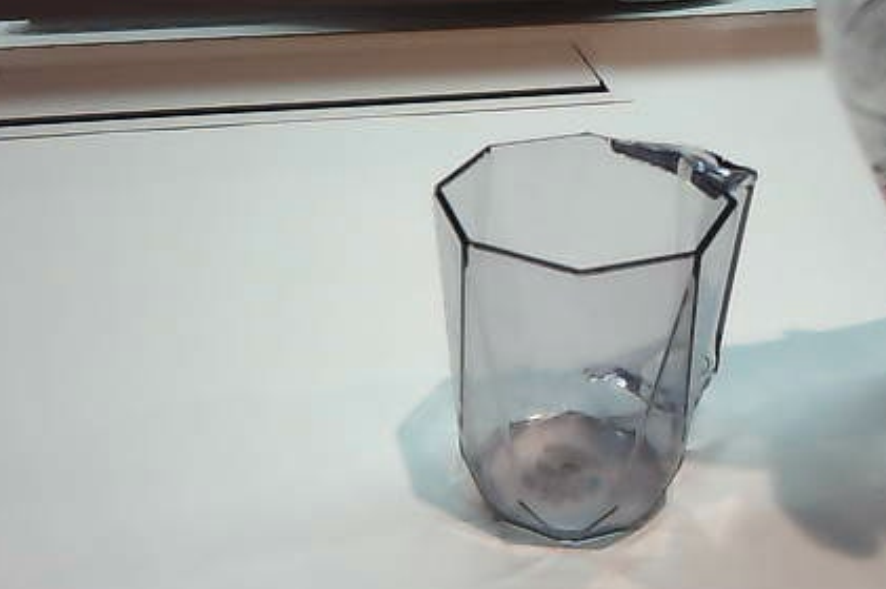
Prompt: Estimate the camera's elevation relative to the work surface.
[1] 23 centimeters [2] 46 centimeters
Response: [1] 23 centimeters

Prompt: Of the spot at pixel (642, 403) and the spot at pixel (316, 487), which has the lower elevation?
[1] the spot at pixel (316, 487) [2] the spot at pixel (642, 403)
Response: [1] the spot at pixel (316, 487)

